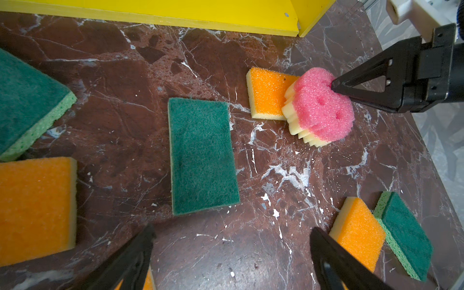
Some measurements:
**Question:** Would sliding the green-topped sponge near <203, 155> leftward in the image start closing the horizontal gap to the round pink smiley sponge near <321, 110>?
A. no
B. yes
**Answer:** A

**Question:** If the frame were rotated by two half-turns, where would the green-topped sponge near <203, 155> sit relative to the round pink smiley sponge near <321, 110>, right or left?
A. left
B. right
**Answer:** A

